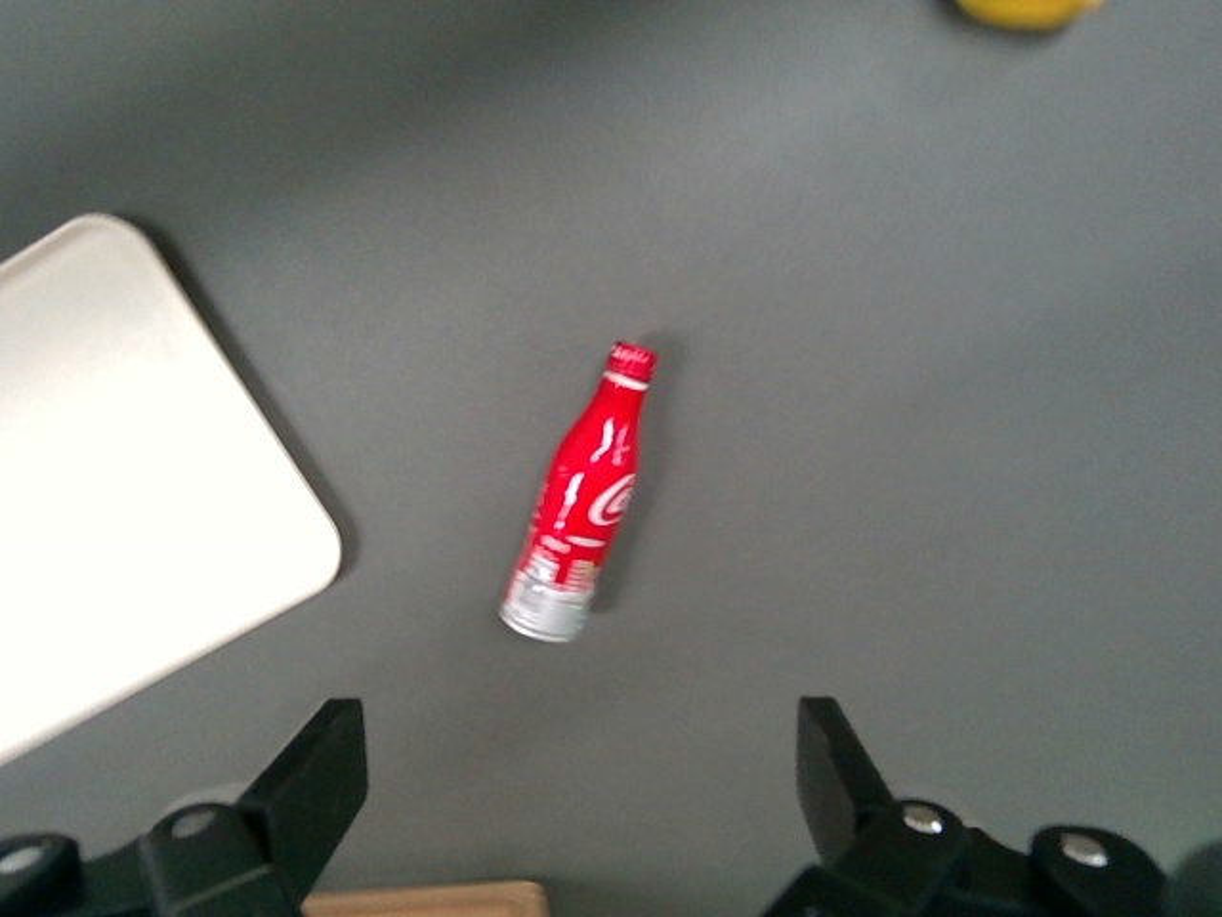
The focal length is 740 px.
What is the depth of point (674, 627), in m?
0.494
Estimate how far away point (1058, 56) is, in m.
0.411
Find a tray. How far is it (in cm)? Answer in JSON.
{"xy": [134, 480], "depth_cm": 48.2}
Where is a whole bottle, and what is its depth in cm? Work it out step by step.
Pixel: (581, 495)
Endpoints: (535, 639), (637, 345)
Size in the image = √((637 - 535)² + (639 - 345)²) = 311 px
Real size ≈ 18.5 cm
Depth = focal length × real size / size in the image = 740 × 18.5 / 311 = 44.0 cm
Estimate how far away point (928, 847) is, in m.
0.090
